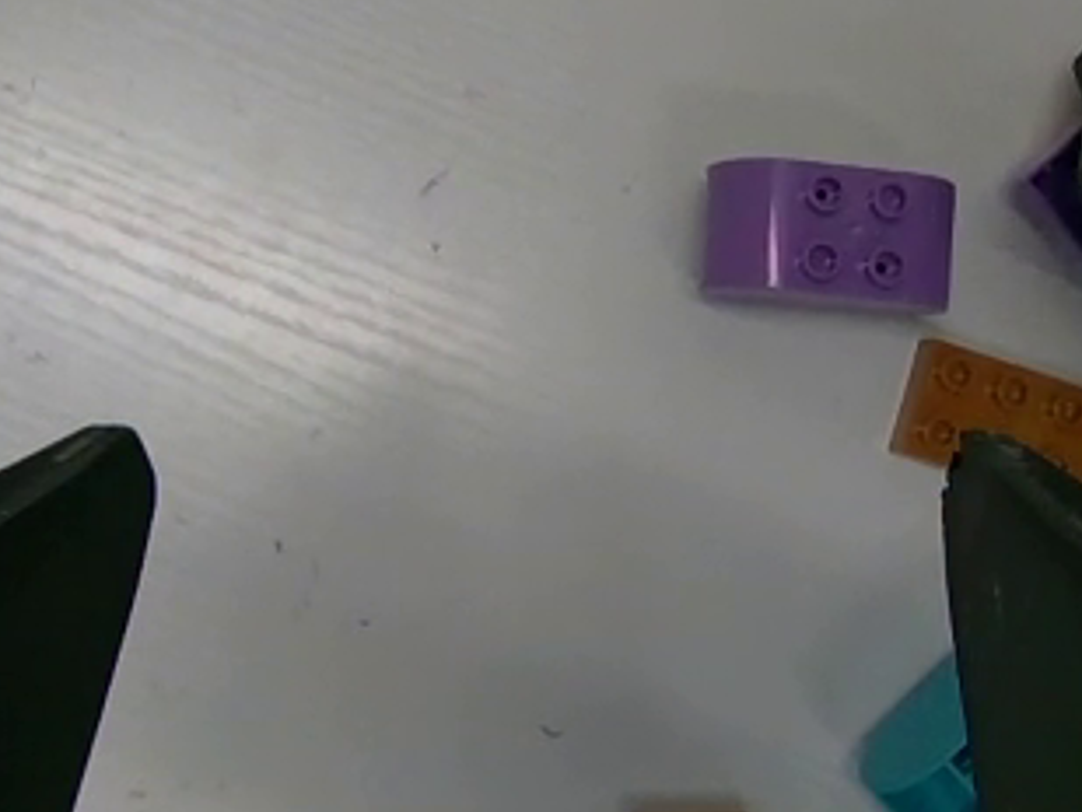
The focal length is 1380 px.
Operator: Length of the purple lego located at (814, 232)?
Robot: About 5.7 centimeters.
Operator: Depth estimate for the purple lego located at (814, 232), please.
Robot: About 32.6 centimeters.
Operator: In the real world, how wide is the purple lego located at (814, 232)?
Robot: About 3.3 centimeters.
